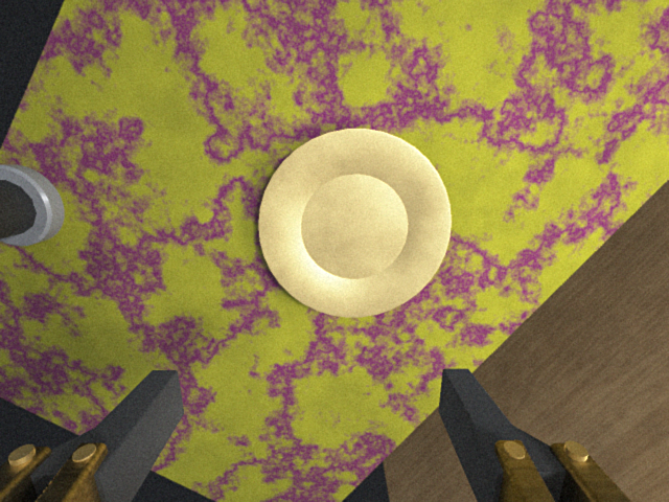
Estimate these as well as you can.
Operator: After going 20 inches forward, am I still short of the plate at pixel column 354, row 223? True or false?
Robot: false
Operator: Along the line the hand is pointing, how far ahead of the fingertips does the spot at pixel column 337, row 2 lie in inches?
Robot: 10.7 inches
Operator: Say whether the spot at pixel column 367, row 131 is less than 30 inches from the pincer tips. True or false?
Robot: true
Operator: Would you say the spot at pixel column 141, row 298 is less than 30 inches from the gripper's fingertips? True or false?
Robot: true
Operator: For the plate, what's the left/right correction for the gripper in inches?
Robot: 1.3 inches right
